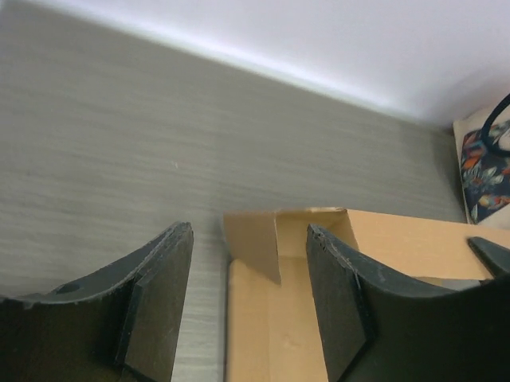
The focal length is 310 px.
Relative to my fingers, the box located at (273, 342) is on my right.
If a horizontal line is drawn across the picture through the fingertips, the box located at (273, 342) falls below it.
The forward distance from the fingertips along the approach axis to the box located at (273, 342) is 0.023 m.
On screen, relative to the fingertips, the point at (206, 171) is higher.
